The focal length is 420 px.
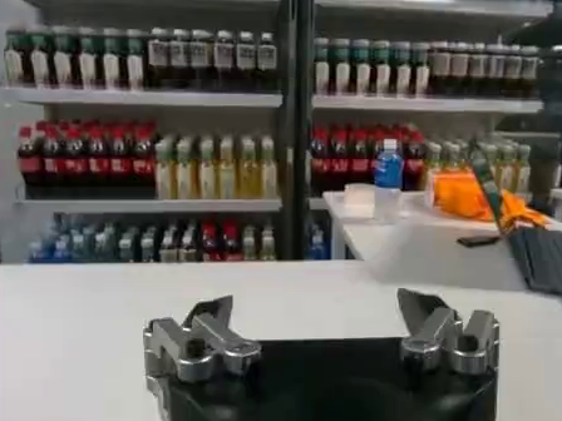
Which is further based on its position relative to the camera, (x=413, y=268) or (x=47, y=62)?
(x=47, y=62)

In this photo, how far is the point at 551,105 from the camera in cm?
147.2

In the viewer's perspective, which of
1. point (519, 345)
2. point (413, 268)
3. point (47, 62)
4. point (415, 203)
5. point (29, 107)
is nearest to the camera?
point (519, 345)

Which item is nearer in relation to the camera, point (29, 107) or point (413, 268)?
point (413, 268)

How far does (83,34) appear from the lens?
54.57 inches

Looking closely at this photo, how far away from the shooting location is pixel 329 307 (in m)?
0.61

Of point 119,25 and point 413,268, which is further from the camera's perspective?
point 119,25

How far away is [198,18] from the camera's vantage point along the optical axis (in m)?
1.59

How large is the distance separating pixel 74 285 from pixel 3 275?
0.14 m

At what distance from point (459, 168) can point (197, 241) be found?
1.02m

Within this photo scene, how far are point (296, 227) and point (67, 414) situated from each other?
1.05 meters

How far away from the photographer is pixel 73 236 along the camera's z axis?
1.53 meters

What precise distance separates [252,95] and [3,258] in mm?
980

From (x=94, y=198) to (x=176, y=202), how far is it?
0.27m

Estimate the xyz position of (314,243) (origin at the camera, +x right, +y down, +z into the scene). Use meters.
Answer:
(0.125, 0.122, 1.524)

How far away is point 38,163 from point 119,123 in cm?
31.6

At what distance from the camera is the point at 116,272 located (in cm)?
73.6

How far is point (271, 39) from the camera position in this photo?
1.42m

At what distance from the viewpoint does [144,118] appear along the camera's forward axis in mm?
1697

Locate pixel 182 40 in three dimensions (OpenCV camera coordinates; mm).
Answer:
(-324, -562, 1402)

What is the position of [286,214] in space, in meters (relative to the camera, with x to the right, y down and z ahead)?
(0.022, 0.016, 1.420)

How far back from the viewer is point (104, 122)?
1684mm

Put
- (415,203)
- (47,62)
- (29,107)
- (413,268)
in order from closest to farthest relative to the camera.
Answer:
(413,268), (415,203), (47,62), (29,107)
